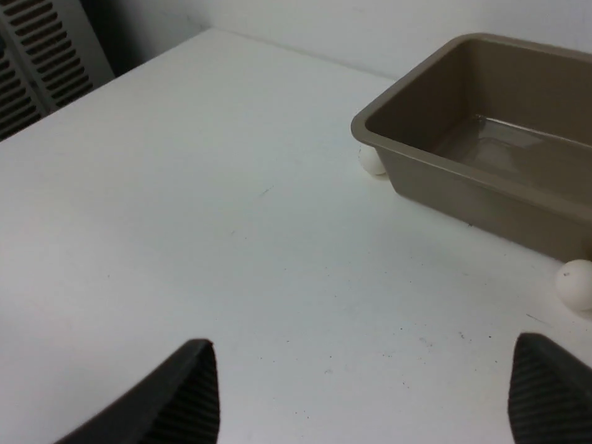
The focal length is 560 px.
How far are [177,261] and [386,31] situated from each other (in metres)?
0.40

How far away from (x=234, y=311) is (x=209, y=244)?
0.323 feet

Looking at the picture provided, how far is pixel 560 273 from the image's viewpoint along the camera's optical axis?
0.44 m

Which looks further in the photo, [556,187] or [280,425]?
[556,187]

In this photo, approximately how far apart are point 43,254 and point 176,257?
0.15 metres

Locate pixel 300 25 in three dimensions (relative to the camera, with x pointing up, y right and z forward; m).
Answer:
(0.289, 0.008, 0.839)

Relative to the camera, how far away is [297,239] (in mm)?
571

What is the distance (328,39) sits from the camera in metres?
0.81

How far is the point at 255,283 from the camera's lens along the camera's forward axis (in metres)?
0.54

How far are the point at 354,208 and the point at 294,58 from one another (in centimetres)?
36.0

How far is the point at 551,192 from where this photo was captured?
549 millimetres

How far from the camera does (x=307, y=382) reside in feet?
1.47

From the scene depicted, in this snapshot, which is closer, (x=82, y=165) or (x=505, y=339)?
(x=505, y=339)

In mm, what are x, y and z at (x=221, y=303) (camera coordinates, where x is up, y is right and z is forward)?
(-76, -69, 528)

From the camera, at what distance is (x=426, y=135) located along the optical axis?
0.63 m

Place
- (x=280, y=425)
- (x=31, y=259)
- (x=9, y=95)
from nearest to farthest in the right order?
1. (x=280, y=425)
2. (x=31, y=259)
3. (x=9, y=95)

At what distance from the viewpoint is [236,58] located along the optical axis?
0.89m

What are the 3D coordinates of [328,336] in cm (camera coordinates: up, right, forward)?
(-9.8, 2.7, 47.6)

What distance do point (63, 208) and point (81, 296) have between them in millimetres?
152

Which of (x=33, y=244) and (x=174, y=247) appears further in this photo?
(x=33, y=244)

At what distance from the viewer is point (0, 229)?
26.43 inches

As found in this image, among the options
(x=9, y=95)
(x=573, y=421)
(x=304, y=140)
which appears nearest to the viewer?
(x=573, y=421)
